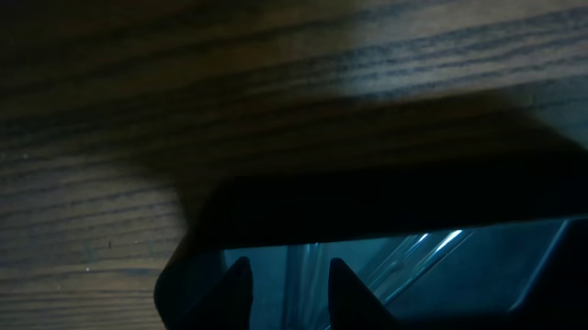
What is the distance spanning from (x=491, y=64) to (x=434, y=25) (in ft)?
0.087

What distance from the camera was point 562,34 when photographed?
0.325 ft

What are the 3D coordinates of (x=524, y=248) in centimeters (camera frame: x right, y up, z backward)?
(11.7, -4.1, -14.7)

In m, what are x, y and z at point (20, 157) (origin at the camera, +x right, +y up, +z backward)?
(-0.093, 0.003, -0.103)

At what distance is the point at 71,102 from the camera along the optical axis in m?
0.095

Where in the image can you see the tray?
[367, 206]

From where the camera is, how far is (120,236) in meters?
0.124

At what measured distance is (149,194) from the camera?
4.51 inches

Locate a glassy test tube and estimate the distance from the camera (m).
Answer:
(303, 276), 0.140 m

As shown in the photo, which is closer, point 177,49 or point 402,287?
point 177,49

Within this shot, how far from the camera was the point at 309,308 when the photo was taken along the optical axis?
0.505 feet

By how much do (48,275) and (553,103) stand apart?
0.723 ft

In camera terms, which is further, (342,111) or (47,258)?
(47,258)

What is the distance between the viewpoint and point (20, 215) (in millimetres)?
115

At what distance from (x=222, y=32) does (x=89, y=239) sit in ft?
0.333

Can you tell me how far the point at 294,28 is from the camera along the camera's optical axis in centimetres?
9.0

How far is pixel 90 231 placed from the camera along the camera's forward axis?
12.1cm

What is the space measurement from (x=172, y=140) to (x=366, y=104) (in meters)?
0.069

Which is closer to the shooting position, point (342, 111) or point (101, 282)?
point (342, 111)
